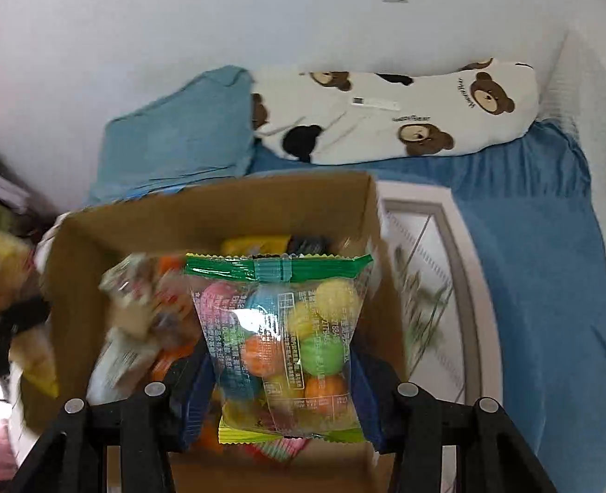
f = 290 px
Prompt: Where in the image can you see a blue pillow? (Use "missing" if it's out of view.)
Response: (180, 135)

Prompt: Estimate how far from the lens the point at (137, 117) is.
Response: 0.931 metres.

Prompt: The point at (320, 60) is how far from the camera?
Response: 0.833 metres.

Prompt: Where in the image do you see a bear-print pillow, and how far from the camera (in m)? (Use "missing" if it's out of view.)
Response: (398, 112), 0.791 metres

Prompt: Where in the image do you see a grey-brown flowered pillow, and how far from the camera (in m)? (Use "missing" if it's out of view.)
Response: missing

